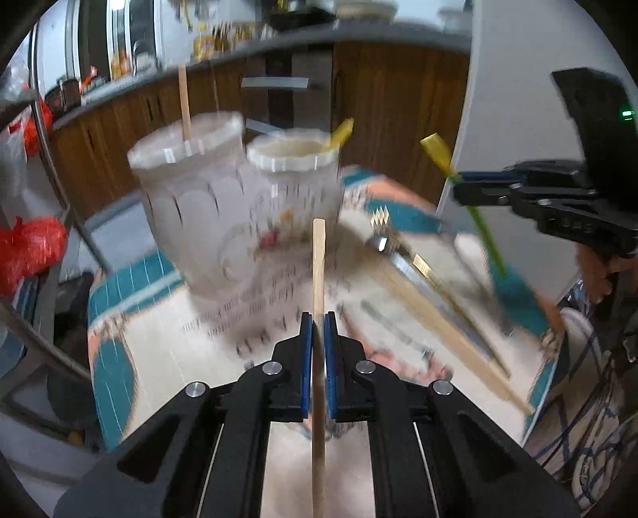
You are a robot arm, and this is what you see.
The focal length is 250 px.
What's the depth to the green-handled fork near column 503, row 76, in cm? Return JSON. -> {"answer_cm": null}
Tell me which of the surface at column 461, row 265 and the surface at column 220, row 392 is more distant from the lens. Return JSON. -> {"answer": "surface at column 461, row 265"}
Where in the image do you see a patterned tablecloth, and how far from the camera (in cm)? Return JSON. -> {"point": [160, 359], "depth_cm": 15.5}
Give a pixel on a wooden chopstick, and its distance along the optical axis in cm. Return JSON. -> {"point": [318, 263], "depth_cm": 15.0}
